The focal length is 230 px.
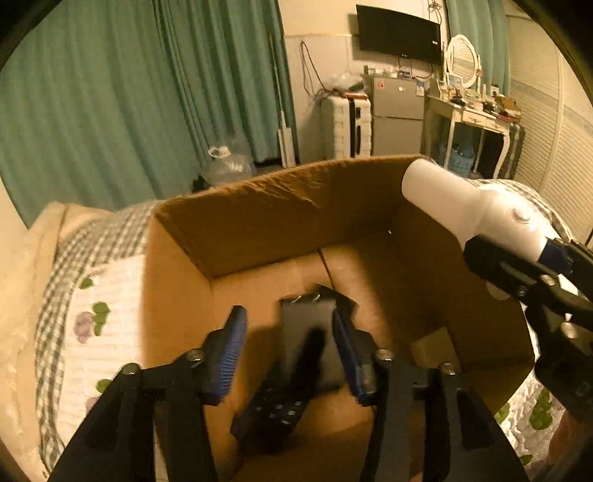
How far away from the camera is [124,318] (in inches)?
7.69

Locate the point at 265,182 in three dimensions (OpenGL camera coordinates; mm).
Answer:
(-14, 45, -140)

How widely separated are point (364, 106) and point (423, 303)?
142.3 centimetres

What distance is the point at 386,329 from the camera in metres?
0.18

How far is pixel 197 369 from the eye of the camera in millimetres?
68

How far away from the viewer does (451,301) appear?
0.16m

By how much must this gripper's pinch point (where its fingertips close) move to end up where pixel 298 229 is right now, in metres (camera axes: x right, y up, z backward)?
(0.009, 0.054, -0.058)

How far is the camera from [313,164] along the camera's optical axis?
0.14 meters

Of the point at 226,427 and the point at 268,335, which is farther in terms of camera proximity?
the point at 268,335

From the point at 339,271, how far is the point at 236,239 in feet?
0.34

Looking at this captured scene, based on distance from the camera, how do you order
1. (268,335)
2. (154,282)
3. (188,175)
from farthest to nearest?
(188,175) → (268,335) → (154,282)

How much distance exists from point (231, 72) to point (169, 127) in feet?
2.18

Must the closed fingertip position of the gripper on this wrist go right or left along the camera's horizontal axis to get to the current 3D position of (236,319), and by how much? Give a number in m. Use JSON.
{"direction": "left", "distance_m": 0.023}

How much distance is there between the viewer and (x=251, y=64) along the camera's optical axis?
1.32 metres

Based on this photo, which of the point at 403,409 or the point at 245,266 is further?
the point at 245,266

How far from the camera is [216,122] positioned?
1640 mm

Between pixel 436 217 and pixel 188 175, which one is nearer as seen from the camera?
pixel 436 217

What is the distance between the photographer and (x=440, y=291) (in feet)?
0.56

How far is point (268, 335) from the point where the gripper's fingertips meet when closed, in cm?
7.0

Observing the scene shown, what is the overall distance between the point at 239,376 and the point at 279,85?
1.93 meters

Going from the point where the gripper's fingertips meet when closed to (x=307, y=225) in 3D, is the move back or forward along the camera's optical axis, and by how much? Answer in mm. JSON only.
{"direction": "forward", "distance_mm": 57}

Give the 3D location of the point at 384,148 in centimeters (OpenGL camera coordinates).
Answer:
(68.2, 74.0, -137.6)

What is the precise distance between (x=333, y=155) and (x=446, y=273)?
59.39 inches

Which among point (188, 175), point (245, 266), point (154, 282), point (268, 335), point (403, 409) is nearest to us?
point (403, 409)

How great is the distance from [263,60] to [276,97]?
1.142ft

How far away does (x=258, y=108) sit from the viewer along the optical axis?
159.5 cm

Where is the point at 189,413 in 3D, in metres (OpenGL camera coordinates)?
(-0.026, -0.042, -0.045)
